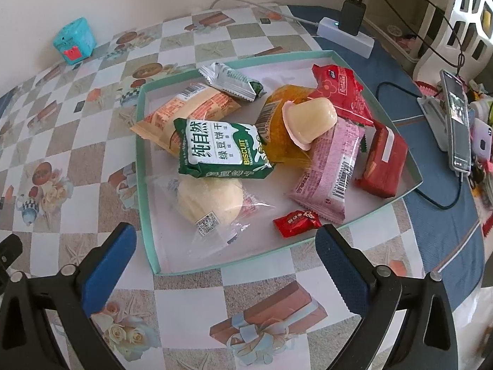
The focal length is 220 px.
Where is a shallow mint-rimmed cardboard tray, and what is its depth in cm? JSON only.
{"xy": [168, 234], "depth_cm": 19.7}
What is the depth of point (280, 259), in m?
0.180
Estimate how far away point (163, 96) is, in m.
0.282
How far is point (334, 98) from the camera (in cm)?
18.1
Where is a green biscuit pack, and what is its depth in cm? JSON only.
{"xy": [215, 148], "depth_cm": 15.8}
